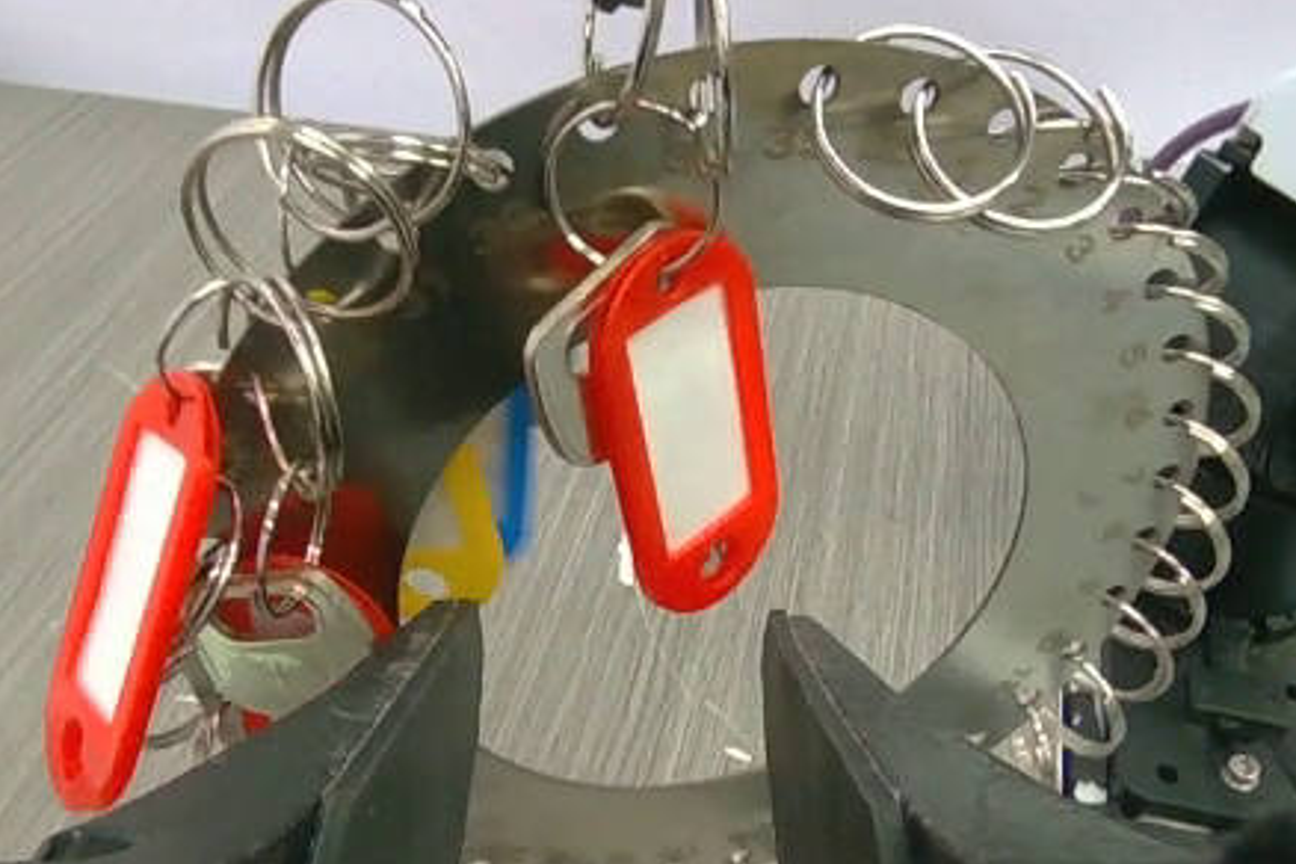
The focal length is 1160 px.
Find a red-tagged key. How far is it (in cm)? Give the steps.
Position in the image: (164, 474)
Edge pixels: (71, 808), (192, 372)
Size in pixels = sqrt((192 - 71)^2 + (808 - 372)^2) = 452 px
Real size ≈ 4.9 cm
Distance = focal length * real size / size in pixels = 1160 * 4.9 / 452 = 12.6 cm
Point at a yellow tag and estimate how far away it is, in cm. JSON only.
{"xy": [451, 563], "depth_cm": 14.1}
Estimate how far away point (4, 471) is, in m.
0.45
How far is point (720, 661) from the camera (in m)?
0.38
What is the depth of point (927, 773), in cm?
8.9
